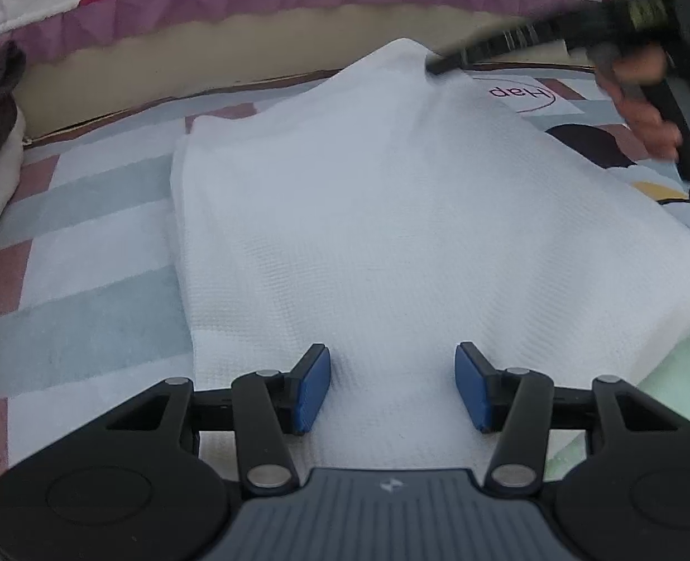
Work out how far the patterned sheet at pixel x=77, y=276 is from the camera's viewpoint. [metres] 0.268 m
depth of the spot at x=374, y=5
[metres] 0.378 m
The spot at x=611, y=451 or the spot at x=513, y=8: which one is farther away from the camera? the spot at x=513, y=8
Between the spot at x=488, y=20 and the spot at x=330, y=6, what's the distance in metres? 0.209 m
